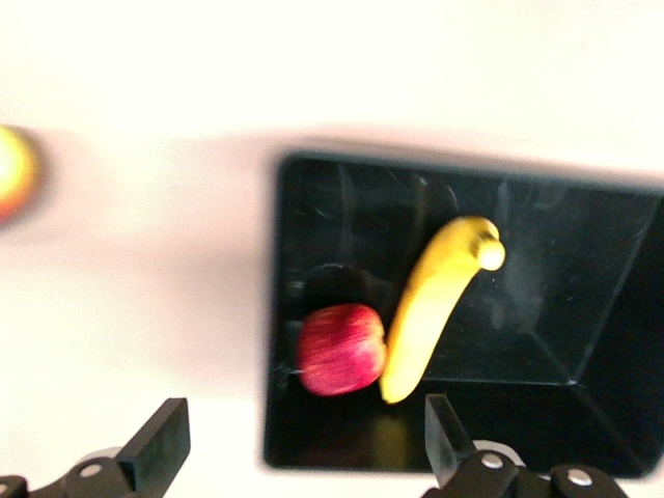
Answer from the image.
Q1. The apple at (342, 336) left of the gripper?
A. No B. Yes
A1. A. No

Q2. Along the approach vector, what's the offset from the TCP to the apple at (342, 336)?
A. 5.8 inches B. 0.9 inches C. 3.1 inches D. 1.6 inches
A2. A. 5.8 inches

